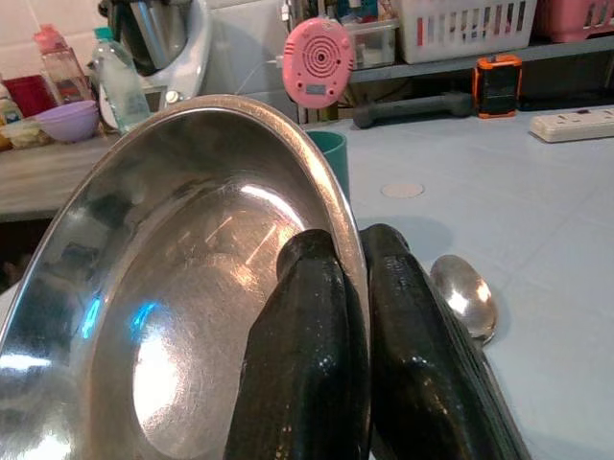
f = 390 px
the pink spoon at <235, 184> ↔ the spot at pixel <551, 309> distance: no pink spoon in this image
